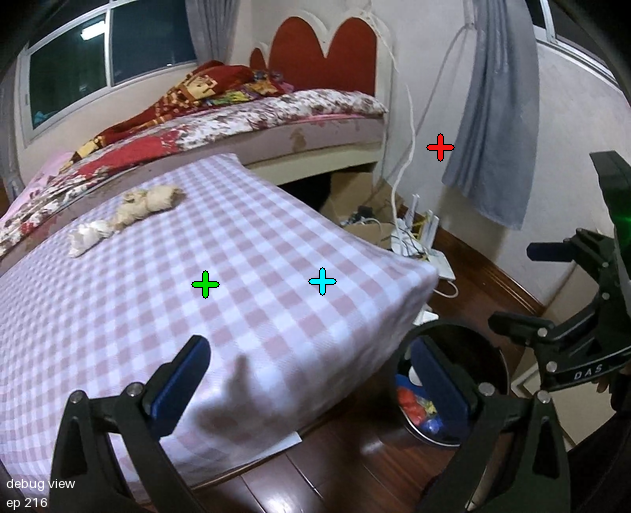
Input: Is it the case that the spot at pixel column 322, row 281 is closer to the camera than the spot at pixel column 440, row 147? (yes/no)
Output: yes
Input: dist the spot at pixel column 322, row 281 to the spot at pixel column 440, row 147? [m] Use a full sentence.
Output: The spot at pixel column 440, row 147 lies at a distance from the spot at pixel column 322, row 281 of about 0.88 m.
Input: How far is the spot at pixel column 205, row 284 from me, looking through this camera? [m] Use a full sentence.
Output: The spot at pixel column 205, row 284 sits 0.20 m from the camera.
